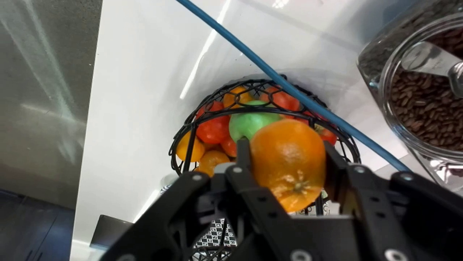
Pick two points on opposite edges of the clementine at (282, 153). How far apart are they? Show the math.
Real size ≈ 4.8 cm
Edges: (259, 129), (320, 191)
Size in the image = sqrt((320 - 259)^2 + (191 - 129)^2) = 87 px
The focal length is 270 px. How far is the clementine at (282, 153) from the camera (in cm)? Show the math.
Distance = focal length * real size / size in the image = 270 * 4.8 / 87 = 14.9 cm
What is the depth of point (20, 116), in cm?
216.4
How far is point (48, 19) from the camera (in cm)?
142.9
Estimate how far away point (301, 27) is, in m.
0.357
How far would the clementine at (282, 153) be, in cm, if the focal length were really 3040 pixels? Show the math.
Distance = focal length * real size / size in the image = 3040 * 4.8 / 87 = 167.7 cm
